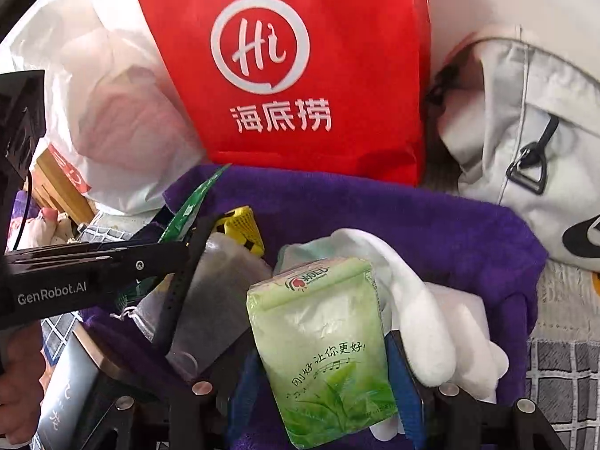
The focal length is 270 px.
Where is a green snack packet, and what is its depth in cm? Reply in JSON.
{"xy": [316, 323], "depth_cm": 9.8}
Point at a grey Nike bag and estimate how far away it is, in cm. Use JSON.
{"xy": [540, 141], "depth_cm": 13.4}
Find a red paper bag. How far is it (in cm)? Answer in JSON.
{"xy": [294, 67], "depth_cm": 15.7}
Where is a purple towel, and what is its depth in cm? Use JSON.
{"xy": [474, 247], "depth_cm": 18.6}
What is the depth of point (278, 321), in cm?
9.7
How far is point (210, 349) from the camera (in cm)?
17.8
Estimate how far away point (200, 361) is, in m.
0.17
